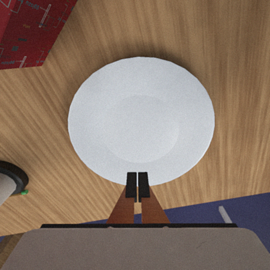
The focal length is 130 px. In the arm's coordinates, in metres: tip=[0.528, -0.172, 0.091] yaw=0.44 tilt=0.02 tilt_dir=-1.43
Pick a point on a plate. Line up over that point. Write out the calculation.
Plate: at (141, 120)
Where the gripper would land: (137, 127)
Error right in the image ~ 0.008 m
Error up in the image ~ 0.013 m
Image right, in the arm's axes = (cos(yaw), sin(yaw)) = (cos(0.44), sin(0.44)) = (0.905, 0.426)
Image up, in the arm's axes = (-sin(yaw), cos(yaw)) = (-0.426, 0.905)
Move = error right * image right + error up * image up = 0.008 * (0.905, 0.426) + 0.013 * (-0.426, 0.905) = (0.002, 0.015) m
Target = tip + move = (0.528, -0.172) + (0.002, 0.015) = (0.530, -0.157) m
Length of the move = sqrt(0.002**2 + 0.015**2) = 0.015 m
Lined up to begin with (within 0.02 m)? 0.015 < 0.02, so yes
